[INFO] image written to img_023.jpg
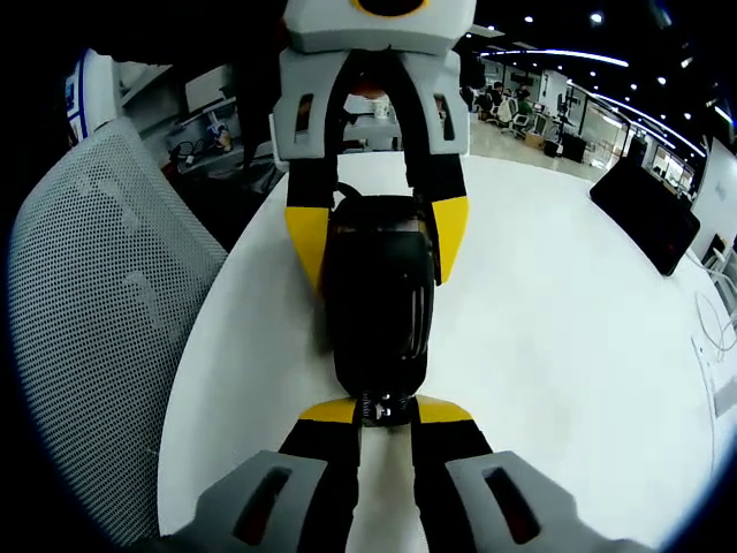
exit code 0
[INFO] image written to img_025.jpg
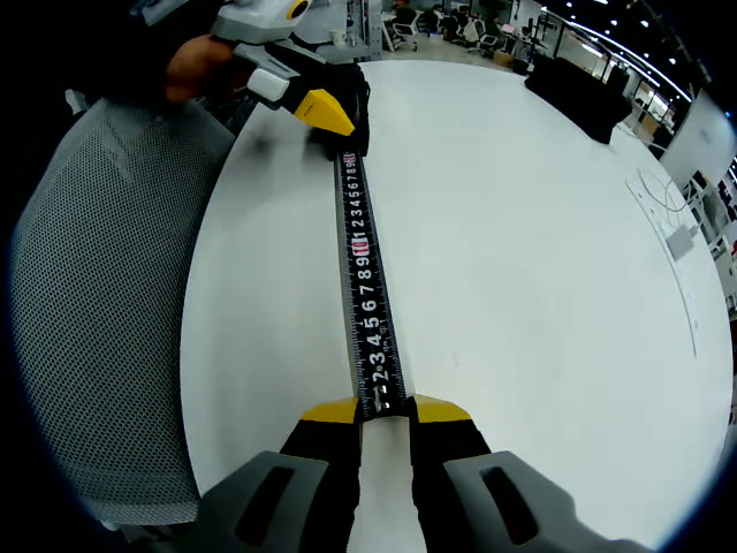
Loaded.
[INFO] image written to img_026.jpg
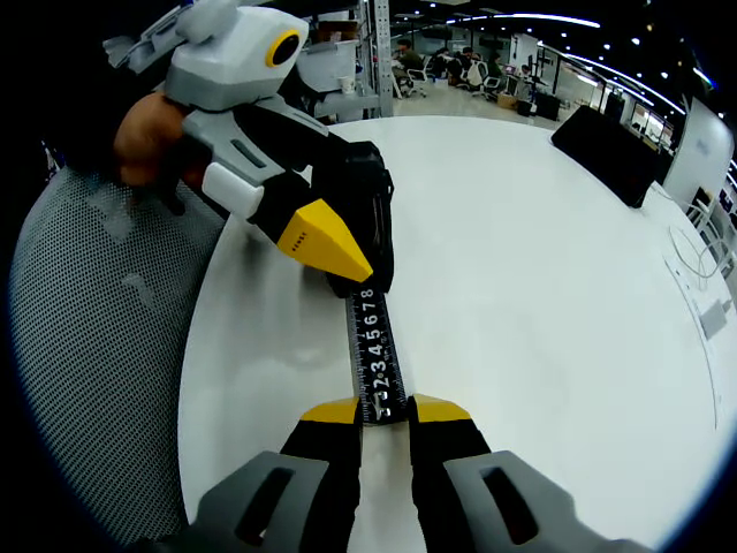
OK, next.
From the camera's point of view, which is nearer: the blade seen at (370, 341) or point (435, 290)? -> the blade seen at (370, 341)
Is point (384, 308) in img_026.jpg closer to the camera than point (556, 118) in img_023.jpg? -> yes
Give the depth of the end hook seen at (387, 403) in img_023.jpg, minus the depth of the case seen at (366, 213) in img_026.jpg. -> -20 mm
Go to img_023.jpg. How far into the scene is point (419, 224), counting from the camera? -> 93 mm
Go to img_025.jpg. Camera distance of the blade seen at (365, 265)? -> 146 mm
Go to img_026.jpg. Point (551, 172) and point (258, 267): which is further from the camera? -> point (551, 172)
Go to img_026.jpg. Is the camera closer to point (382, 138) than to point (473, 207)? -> no
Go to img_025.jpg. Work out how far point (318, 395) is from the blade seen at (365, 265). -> 82 mm
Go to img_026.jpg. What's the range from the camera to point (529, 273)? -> 168 mm
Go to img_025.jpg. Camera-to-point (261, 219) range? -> 184 mm
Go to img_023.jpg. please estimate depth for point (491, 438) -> 103 mm
